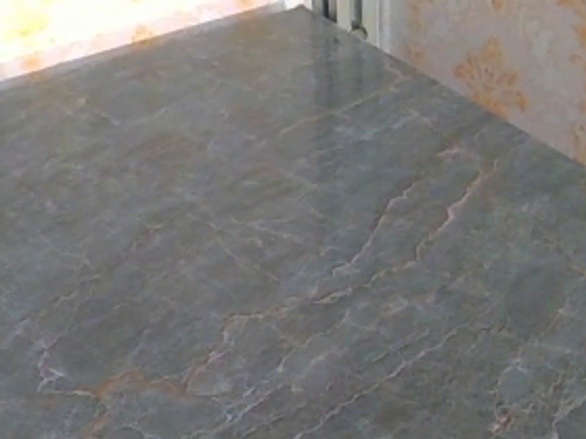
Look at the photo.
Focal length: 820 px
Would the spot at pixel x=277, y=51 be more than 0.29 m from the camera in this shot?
yes
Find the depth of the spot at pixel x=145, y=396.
approx. 24.9 cm
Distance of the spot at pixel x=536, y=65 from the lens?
approx. 43.8 cm
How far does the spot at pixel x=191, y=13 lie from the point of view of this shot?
approx. 52.3 cm
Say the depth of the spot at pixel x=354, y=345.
approx. 26.4 cm
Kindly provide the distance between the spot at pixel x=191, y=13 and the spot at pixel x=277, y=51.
approx. 8.5 cm
